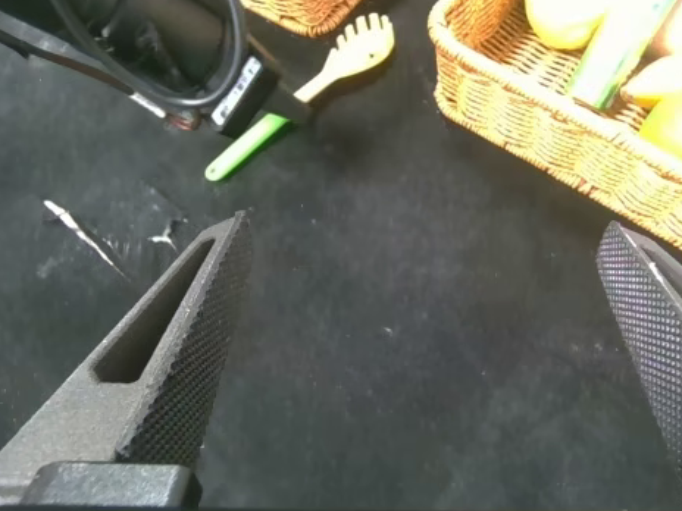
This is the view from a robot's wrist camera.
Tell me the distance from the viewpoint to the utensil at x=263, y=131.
35.6 centimeters.

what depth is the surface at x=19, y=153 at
41.7 centimeters.

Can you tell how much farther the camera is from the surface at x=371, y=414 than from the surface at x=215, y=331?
17.1 centimeters.

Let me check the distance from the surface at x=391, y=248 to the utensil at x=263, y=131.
13.3 centimeters.

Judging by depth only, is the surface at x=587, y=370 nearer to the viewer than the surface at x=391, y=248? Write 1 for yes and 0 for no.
1

